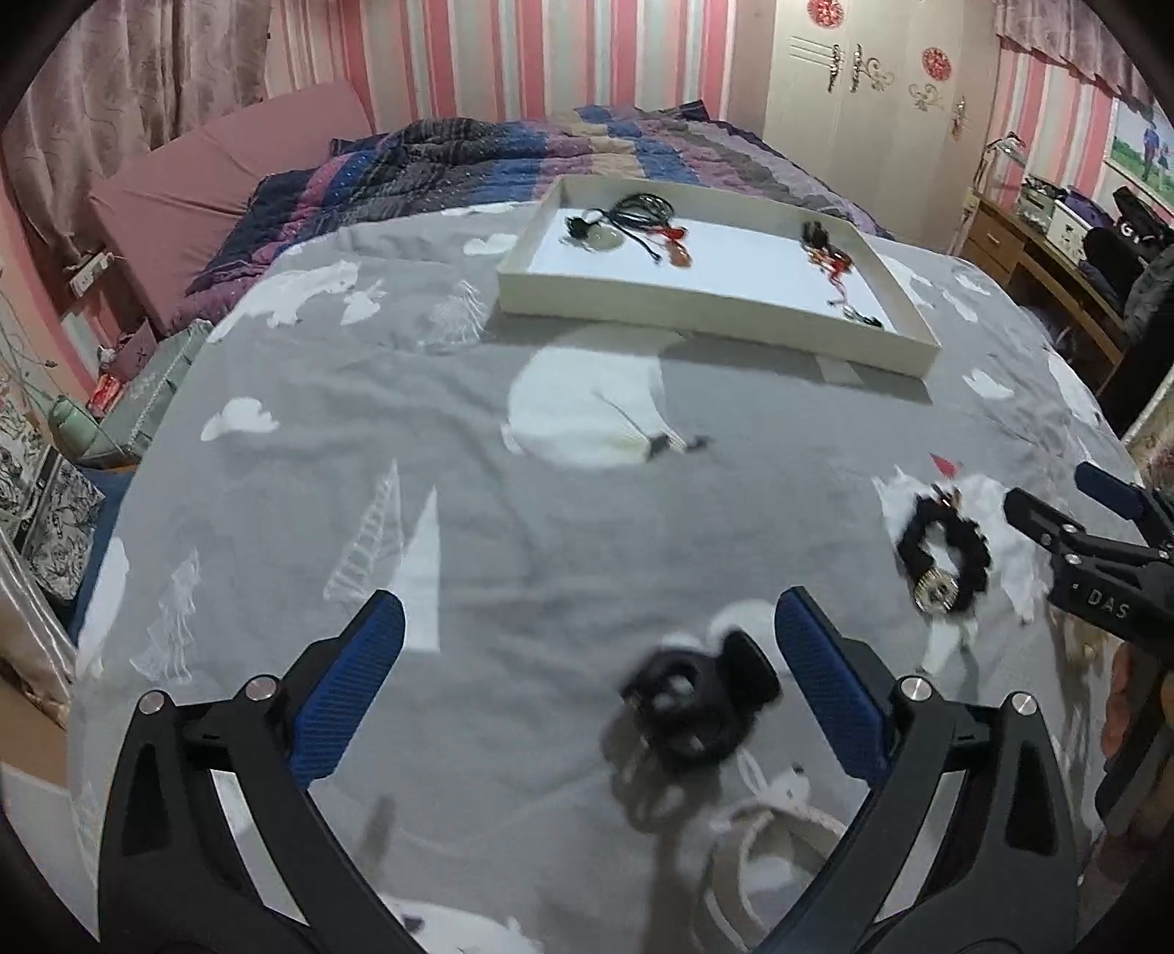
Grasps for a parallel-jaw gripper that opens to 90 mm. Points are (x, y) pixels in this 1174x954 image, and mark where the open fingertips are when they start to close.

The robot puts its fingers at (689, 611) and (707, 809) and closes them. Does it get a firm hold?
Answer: Yes

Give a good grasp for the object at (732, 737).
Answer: [[650, 626], [732, 781]]

